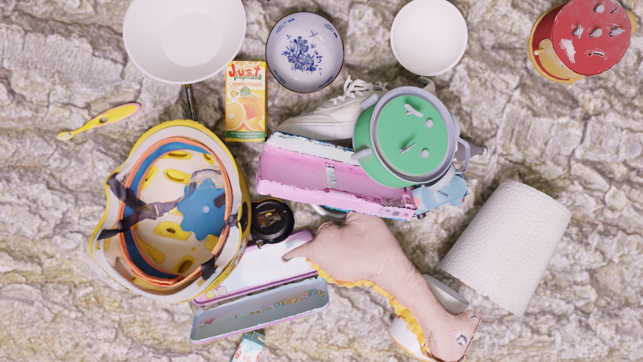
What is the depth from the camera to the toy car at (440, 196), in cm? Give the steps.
Edge pixels: (415, 204), (467, 186)
Real size across the line of sight ~ 8.5 cm
Size in pixels = sqrt((467 - 415)**2 + (204 - 186)**2) = 55 px
Focal length ~ 460 px
Depth = focal length * real size / size in pixels = 460 * 8.5 / 55 = 71.1 cm
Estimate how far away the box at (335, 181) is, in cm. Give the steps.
Edge pixels: (259, 160), (412, 194)
Real size across the line of sight ~ 21.8 cm
Size in pixels = sqrt((412 - 259)**2 + (194 - 160)**2) = 157 px
Depth = focal length * real size / size in pixels = 460 * 21.8 / 157 = 63.9 cm
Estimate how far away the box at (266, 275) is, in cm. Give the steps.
Edge pixels: (190, 330), (328, 291)
Real size across the line of sight ~ 21.9 cm
Size in pixels = sqrt((328 - 190)**2 + (330 - 291)**2) = 143 px
Depth = focal length * real size / size in pixels = 460 * 21.9 / 143 = 70.4 cm
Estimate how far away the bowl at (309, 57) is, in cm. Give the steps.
Edge pixels: (304, 11), (304, 92)
Real size across the line of sight ~ 11.9 cm
Size in pixels = 92 - 11 = 81 px
Depth = focal length * real size / size in pixels = 460 * 11.9 / 81 = 67.6 cm
